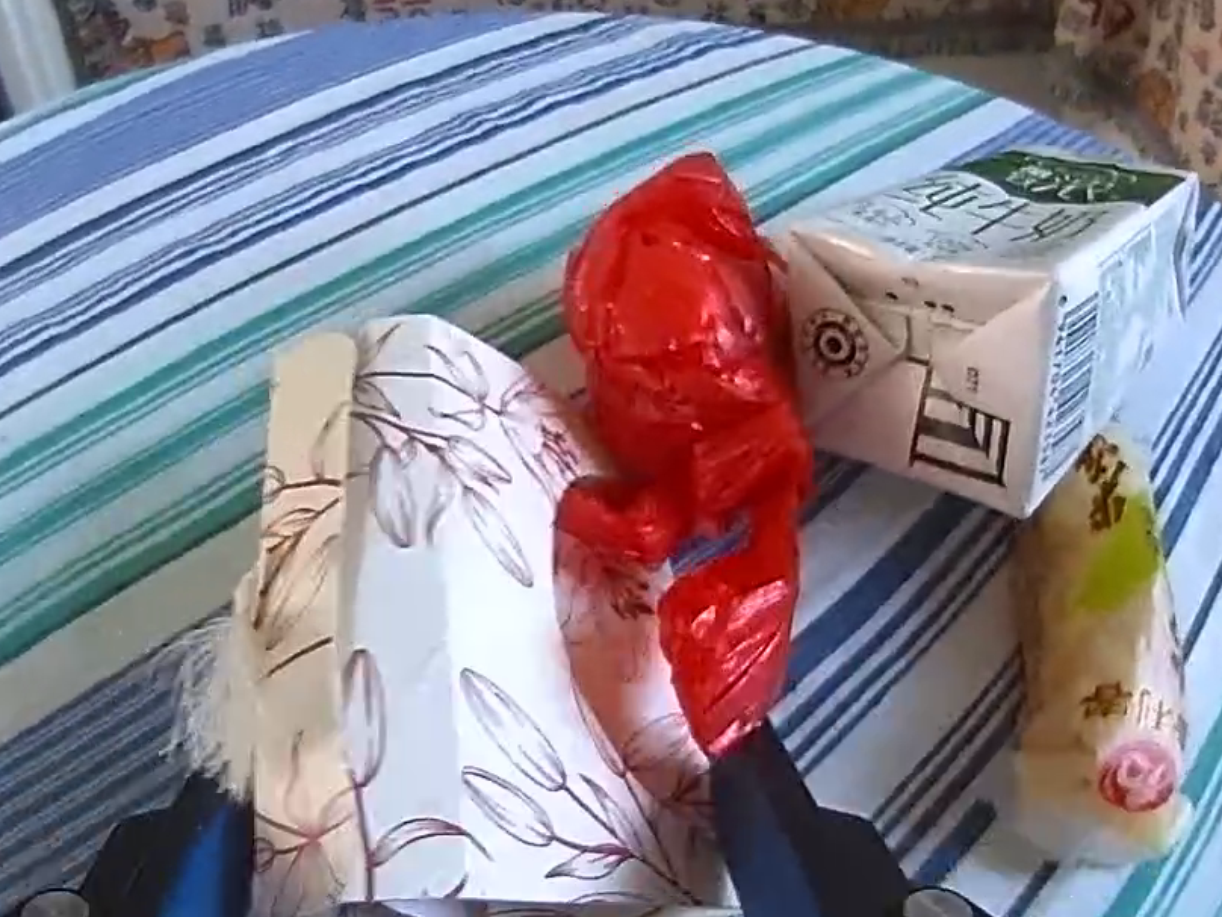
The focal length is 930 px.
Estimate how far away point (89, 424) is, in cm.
17.9
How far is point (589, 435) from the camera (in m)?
0.122
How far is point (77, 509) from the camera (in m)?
0.164
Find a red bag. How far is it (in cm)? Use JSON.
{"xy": [678, 327], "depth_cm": 11.3}
